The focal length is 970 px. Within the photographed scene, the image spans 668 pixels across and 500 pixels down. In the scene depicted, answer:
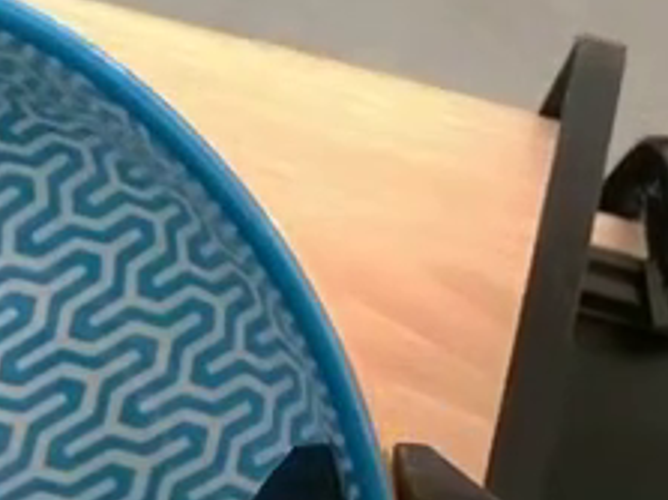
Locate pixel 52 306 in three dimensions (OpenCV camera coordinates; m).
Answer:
(-0.033, 0.007, 0.113)

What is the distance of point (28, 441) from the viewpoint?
11.2 cm

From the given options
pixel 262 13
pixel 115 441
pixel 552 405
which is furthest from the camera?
pixel 262 13

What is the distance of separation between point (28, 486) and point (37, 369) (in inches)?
0.55

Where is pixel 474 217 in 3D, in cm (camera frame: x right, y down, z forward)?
(3.4, -0.7, 23.7)

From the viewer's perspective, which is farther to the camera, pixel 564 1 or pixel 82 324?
pixel 564 1

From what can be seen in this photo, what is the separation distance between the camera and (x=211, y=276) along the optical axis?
0.352 ft

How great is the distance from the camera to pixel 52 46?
0.327 ft

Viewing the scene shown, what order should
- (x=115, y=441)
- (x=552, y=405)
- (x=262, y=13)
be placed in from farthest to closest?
(x=262, y=13)
(x=552, y=405)
(x=115, y=441)

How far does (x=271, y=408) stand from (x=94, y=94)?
39 millimetres

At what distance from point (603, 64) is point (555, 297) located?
0.214 feet

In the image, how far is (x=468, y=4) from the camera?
149.5 centimetres

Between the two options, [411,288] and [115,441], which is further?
[411,288]

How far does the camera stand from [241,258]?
0.10m

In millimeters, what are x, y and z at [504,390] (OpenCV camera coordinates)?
(38, 31, 215)

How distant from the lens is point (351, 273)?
0.23m

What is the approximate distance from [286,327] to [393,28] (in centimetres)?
140.7

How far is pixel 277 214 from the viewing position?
23.1 cm

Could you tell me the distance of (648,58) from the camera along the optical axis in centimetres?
148.6

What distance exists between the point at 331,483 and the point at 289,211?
144mm

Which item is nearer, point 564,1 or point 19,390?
point 19,390

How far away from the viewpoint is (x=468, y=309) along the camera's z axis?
22.7cm
